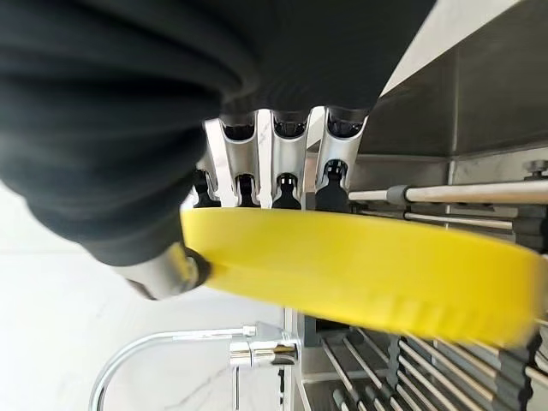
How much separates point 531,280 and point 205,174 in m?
0.148

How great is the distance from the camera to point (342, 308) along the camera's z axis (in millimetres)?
100

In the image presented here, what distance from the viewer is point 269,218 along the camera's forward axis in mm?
105

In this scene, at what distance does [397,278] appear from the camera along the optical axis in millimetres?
89

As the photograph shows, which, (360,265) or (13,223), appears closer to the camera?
(360,265)

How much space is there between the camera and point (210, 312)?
536 millimetres

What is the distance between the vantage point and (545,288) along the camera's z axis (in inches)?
4.11

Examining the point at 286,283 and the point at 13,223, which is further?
the point at 13,223

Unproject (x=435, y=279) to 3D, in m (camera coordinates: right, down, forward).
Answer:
(0.058, 0.020, 0.090)

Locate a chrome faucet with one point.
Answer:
[244,352]

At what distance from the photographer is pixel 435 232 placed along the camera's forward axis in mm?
84

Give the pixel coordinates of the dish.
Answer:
(368, 270)

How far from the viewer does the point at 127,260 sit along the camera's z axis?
0.225 ft

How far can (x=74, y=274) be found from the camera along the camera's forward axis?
485 mm

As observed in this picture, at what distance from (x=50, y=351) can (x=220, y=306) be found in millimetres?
314

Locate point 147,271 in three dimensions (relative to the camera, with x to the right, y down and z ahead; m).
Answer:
(-0.032, 0.015, 0.076)

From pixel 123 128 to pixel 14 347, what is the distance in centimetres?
65.3

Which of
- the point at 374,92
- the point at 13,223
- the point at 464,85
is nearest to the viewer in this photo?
the point at 374,92

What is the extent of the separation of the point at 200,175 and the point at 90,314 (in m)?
0.490
